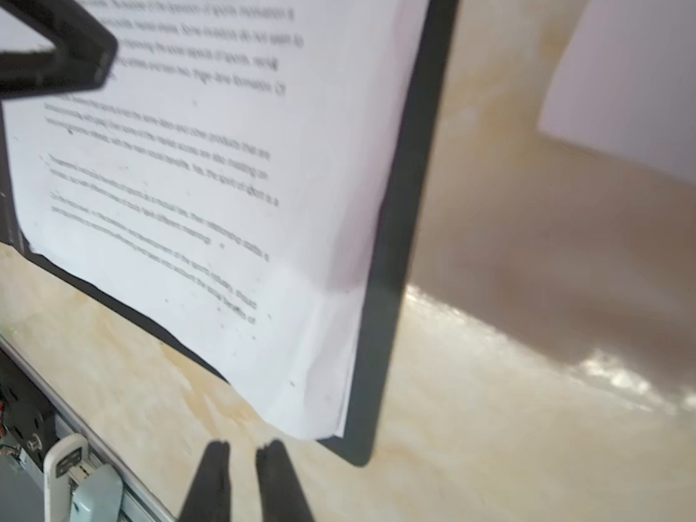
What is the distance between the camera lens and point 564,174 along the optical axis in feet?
0.348

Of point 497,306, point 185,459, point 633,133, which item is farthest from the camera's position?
point 185,459

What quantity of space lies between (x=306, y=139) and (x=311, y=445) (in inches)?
4.31

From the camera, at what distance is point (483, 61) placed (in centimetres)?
10.4

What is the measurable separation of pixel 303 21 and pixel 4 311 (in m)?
0.322

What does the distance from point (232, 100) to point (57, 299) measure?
19.3 centimetres

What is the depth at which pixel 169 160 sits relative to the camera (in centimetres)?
15.3

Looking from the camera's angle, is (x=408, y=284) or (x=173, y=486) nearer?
(x=408, y=284)

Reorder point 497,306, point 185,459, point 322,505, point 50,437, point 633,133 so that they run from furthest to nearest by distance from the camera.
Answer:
1. point 50,437
2. point 185,459
3. point 322,505
4. point 497,306
5. point 633,133

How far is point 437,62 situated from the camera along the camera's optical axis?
0.349ft

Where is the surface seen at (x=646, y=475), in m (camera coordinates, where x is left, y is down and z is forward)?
(-0.065, 0.045, 0.122)

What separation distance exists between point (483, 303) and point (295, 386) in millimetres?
69

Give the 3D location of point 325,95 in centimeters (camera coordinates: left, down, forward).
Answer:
(0.7, -4.3, 11.7)

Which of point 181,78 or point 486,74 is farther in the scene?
point 181,78

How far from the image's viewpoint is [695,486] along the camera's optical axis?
11.9cm

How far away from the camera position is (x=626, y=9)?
3.63 inches

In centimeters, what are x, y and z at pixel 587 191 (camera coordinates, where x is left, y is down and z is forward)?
(-4.9, -1.5, 10.6)

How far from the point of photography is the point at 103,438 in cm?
25.9

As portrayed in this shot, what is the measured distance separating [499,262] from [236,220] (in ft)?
0.267

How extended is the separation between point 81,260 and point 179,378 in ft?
0.266

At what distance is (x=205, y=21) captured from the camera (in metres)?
0.126

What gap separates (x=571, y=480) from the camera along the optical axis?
0.428 feet

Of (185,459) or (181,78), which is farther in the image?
(185,459)
